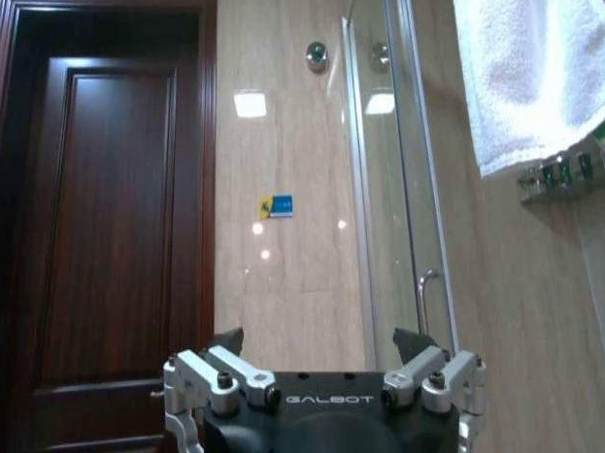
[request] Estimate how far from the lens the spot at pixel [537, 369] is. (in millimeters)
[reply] 1132 millimeters
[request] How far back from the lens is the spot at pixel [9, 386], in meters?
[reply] 1.031 meters
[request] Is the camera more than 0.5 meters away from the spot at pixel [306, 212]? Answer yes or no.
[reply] yes
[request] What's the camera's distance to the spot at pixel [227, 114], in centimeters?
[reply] 121.2 centimeters
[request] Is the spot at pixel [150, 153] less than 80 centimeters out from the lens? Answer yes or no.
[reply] no
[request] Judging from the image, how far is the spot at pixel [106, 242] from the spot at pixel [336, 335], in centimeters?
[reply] 87.4 centimeters
